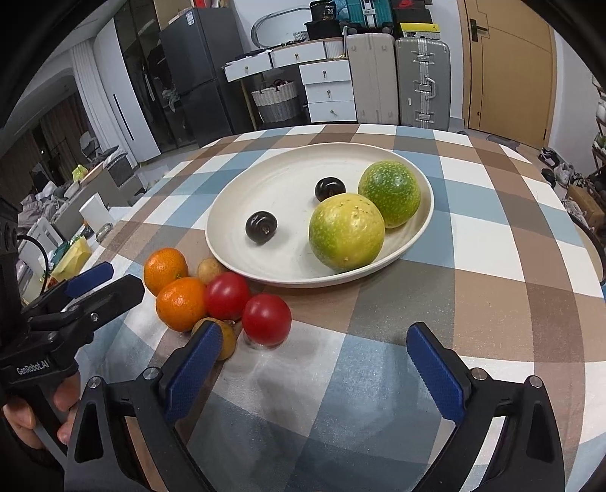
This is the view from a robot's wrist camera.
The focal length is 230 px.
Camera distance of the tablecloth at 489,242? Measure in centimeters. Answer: 16.7 centimeters
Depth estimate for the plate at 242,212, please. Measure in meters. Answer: 0.242 meters
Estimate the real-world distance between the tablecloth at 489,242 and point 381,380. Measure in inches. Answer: 6.1 inches
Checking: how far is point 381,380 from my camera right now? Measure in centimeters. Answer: 12.1 centimeters
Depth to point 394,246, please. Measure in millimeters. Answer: 177 millimeters
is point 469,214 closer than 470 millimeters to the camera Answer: yes
